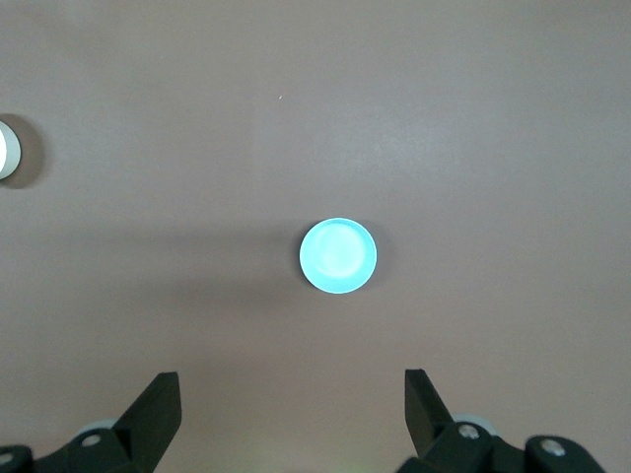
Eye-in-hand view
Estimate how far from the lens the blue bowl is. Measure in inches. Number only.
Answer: 24.8
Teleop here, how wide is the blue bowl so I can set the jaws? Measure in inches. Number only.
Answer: 4.8
